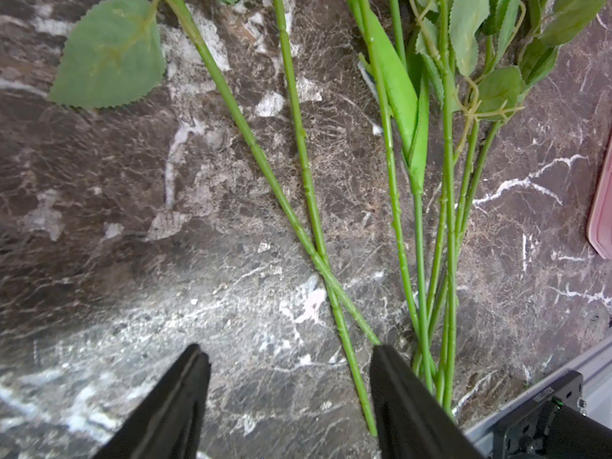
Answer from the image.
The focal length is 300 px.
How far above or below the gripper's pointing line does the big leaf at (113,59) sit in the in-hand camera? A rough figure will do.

8 centimetres up

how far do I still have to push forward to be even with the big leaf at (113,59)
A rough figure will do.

7 centimetres

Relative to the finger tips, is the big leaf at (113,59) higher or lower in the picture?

higher

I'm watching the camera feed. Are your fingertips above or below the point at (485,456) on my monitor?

above

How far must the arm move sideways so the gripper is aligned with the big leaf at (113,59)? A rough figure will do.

7 centimetres to the left

